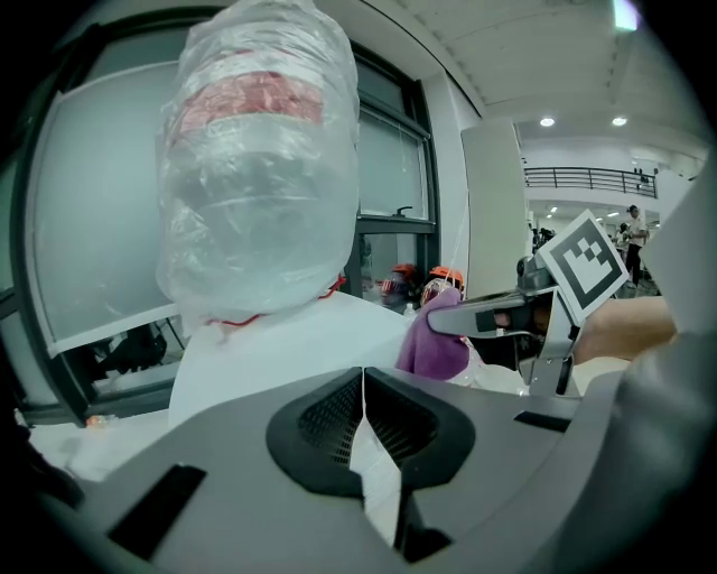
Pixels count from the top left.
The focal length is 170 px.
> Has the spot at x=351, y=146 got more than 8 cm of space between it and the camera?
Yep
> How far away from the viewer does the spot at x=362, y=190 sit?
It's roughly 35.7 in from the lens.
